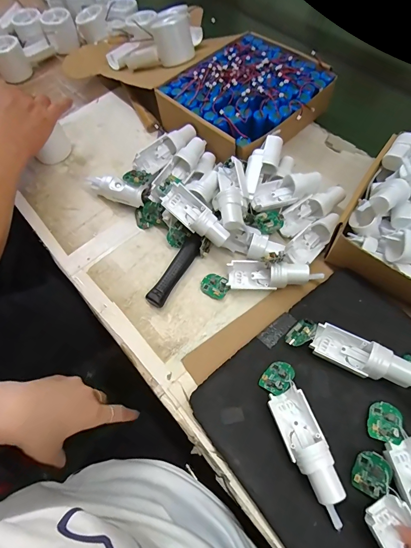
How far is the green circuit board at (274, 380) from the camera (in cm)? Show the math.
Edge pixels: (287, 363), (269, 392)
True size ≈ 3.5 cm
Size in the image = √((287 − 269)² + (392 − 363)²) = 34 px
Focal length ≈ 330 px
Distance from the camera = focal length × true size / size in the image = 330 × 3.5 / 34 = 34.0 cm
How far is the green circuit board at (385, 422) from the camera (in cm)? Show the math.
Edge pixels: (384, 401), (384, 443)
True size ≈ 3.9 cm
Size in the image = 443 − 401 = 42 px
Distance from the camera = focal length × true size / size in the image = 330 × 3.9 / 42 = 30.6 cm
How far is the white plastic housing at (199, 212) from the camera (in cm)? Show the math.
Edge pixels: (168, 192), (225, 243)
True size ≈ 9.4 cm
Size in the image = √((225 − 168)² + (243 − 192)²) = 76 px
Distance from the camera = focal length × true size / size in the image = 330 × 9.4 / 76 = 40.8 cm
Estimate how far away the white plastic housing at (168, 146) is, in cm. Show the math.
Edge pixels: (135, 170), (193, 127)
True size ≈ 10.2 cm
Size in the image = √((193 − 135)² + (170 − 127)²) = 72 px
Distance from the camera = focal length × true size / size in the image = 330 × 10.2 / 72 = 46.7 cm
